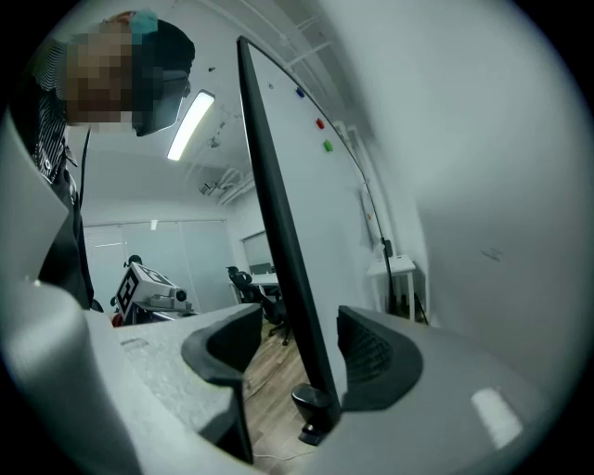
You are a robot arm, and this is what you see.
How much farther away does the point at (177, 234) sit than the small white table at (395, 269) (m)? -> 1.13m
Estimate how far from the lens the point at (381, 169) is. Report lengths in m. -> 1.79m
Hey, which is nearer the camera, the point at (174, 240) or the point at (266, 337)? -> the point at (266, 337)
